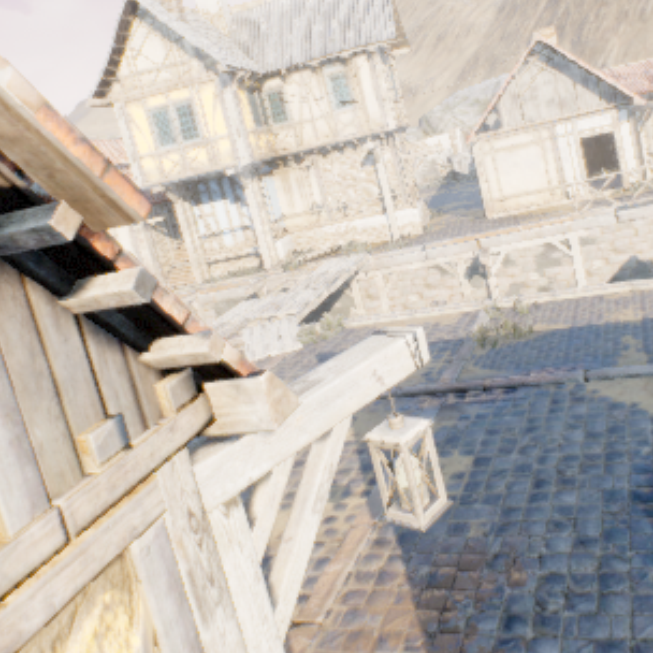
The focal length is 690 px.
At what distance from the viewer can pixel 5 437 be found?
2038 millimetres

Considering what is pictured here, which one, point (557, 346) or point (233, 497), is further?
point (557, 346)

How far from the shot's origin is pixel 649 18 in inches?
2408

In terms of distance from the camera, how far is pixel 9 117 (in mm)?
1695

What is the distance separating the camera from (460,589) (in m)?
6.22

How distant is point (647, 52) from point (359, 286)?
51786 millimetres

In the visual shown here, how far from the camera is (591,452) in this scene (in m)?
7.68

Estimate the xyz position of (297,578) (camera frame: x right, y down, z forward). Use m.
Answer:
(-0.10, 1.07, 3.20)

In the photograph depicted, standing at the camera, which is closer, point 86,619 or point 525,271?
point 86,619

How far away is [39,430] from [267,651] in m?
1.46

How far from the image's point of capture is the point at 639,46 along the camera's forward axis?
60040 millimetres

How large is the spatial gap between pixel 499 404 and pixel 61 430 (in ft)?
26.0

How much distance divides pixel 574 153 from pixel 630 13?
52.9 m

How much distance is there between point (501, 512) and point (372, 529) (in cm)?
135

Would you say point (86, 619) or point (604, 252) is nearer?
point (86, 619)

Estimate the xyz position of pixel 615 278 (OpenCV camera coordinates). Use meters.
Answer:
(9.16, -1.59, 20.84)

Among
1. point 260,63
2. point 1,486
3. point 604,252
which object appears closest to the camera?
point 1,486

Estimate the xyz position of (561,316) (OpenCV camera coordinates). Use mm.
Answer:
(4358, -230, 12335)

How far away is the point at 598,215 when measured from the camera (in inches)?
797

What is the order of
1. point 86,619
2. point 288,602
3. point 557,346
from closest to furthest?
1. point 86,619
2. point 288,602
3. point 557,346

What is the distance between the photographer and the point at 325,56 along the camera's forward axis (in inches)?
923

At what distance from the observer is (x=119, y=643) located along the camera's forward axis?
237 centimetres

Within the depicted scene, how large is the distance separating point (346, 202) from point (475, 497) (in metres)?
19.5
